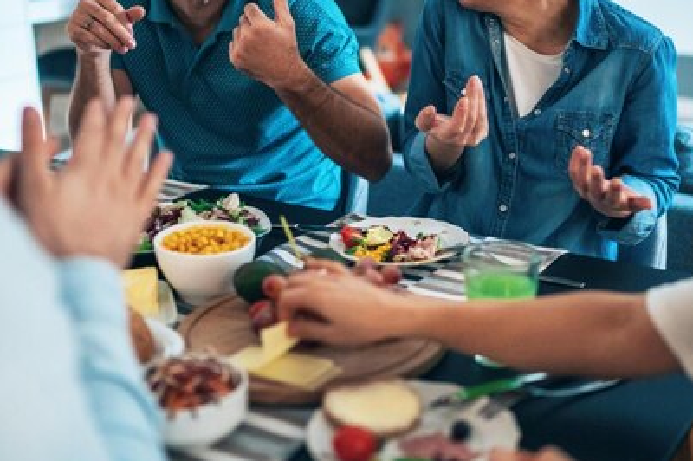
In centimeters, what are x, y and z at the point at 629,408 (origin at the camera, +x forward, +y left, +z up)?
(110, -32, -20)

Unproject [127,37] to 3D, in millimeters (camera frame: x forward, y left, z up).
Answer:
(1940, 436, 384)

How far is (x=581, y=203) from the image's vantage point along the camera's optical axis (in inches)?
74.4

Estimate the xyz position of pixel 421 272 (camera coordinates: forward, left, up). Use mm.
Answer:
(1471, -113, -64)

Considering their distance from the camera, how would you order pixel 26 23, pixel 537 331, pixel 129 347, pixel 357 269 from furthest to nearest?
pixel 26 23, pixel 357 269, pixel 537 331, pixel 129 347

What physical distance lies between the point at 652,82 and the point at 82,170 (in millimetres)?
1284

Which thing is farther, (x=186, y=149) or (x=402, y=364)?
(x=186, y=149)

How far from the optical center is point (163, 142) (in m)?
2.23

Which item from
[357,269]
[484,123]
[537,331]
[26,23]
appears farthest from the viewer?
[26,23]

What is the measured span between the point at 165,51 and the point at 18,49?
218 cm

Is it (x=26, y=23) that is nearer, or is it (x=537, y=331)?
(x=537, y=331)

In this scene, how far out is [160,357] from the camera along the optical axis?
43.2 inches

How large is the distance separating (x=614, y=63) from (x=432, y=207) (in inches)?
18.5

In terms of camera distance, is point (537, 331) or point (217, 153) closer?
point (537, 331)

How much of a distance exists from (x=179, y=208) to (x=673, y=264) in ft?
3.72

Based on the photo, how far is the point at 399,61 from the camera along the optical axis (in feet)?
18.9

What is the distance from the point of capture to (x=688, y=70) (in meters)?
5.37

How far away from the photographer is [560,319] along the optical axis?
112 cm

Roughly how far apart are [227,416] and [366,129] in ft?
3.45

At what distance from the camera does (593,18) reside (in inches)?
74.1

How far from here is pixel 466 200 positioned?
197 cm

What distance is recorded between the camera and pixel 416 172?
193 cm

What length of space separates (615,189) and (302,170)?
2.76ft
